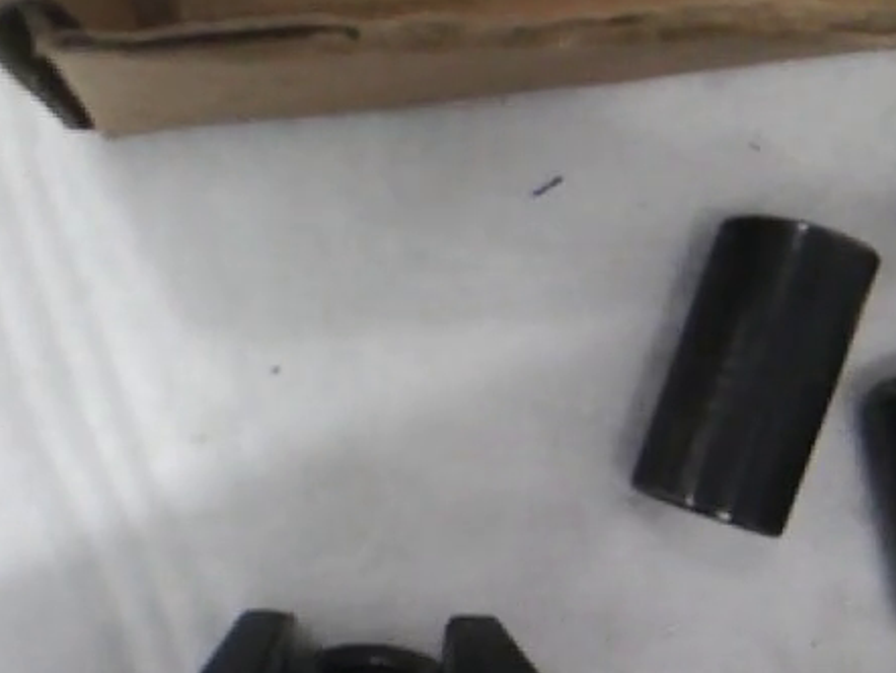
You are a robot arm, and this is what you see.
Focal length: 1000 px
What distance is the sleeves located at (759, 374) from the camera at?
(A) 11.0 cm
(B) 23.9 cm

(A)

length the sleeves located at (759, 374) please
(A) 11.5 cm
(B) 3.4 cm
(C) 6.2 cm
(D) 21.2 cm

(B)

